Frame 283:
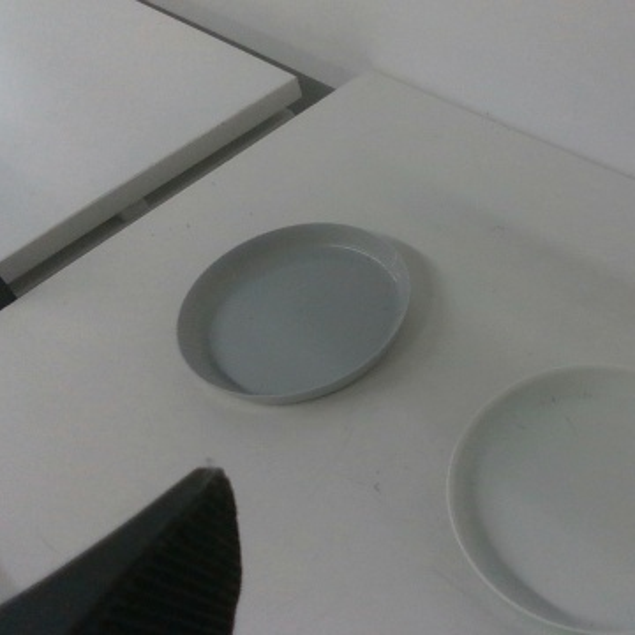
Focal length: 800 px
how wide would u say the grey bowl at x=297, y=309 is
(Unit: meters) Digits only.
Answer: 0.181
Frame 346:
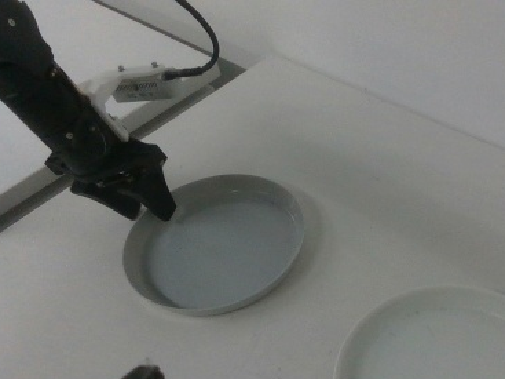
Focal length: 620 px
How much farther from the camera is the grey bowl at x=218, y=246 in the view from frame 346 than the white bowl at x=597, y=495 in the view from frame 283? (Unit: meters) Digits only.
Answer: 0.130
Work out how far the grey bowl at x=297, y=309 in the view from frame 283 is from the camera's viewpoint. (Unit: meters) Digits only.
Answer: 0.628
